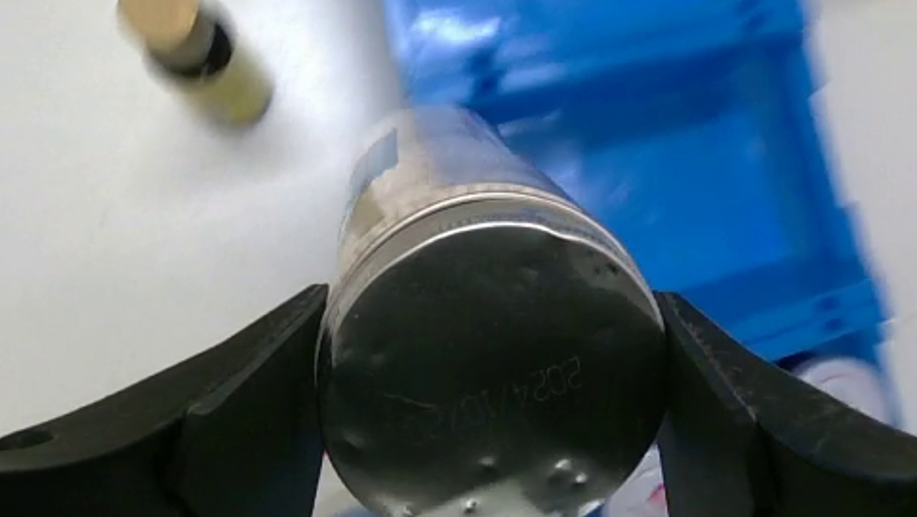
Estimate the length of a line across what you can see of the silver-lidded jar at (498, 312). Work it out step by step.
Physical size: about 5.7 cm
Endpoints: (347, 485), (585, 214)
Size in the image = sqrt((585 - 347)^2 + (485 - 214)^2) = 361 px
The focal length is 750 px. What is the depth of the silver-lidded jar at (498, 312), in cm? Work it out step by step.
Depth = focal length * physical size / size in the image = 750 * 5.7 / 361 = 11.8 cm
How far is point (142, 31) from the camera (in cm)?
26.9
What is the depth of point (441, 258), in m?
0.110
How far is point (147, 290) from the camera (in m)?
0.405
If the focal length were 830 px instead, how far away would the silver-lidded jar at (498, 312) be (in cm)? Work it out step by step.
Depth = focal length * physical size / size in the image = 830 * 5.7 / 361 = 13.1 cm
